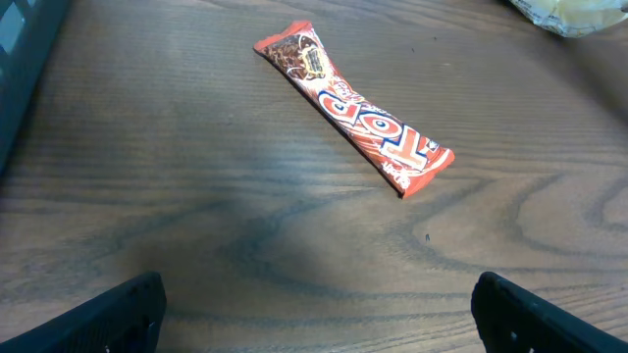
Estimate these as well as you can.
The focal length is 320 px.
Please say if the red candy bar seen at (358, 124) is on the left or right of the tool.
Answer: The red candy bar seen at (358, 124)? right.
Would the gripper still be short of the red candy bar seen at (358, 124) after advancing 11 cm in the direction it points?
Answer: yes
